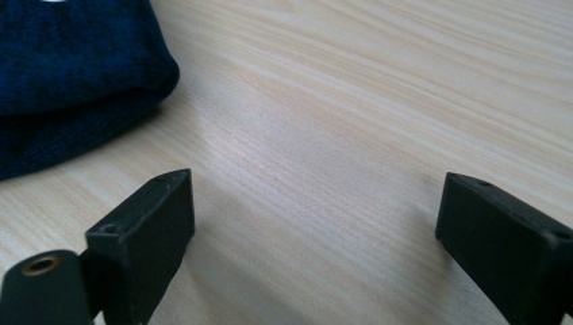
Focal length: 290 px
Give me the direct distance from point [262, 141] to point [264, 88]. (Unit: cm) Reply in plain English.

My estimate is 2.8 centimeters.

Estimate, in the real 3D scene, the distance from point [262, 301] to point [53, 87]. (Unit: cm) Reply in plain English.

They're about 11.1 centimeters apart.

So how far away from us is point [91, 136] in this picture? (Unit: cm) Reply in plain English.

11.9 centimeters or so.

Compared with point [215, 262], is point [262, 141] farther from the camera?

Yes

